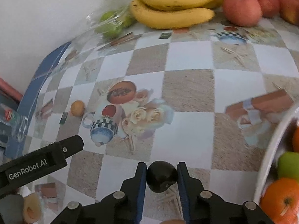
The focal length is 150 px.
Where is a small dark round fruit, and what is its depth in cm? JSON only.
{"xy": [160, 175], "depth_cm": 11.5}
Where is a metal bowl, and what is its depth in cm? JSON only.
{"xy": [277, 132], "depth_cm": 10.0}
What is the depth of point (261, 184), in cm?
9.2
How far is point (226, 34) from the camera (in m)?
0.193
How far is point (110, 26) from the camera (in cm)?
25.3
